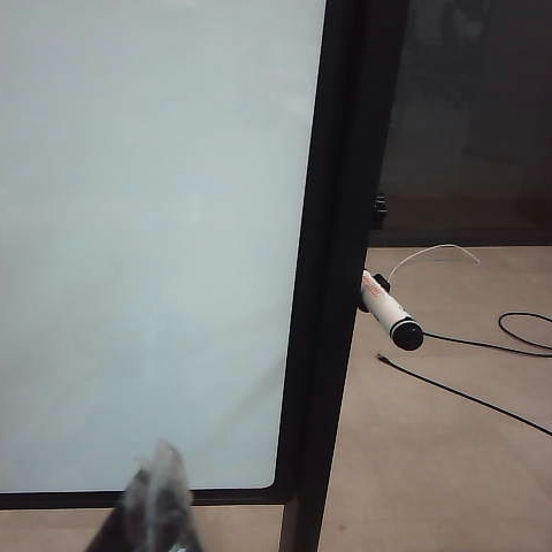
Prompt: From the jaws, how far left or right is the whiteboard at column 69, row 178? Use cm.
Response: left: 6.9

Prompt: Teleop check — nudging the hand 11 cm forward, would it still be short of the whiteboard? Answer yes or no.
Response: Yes

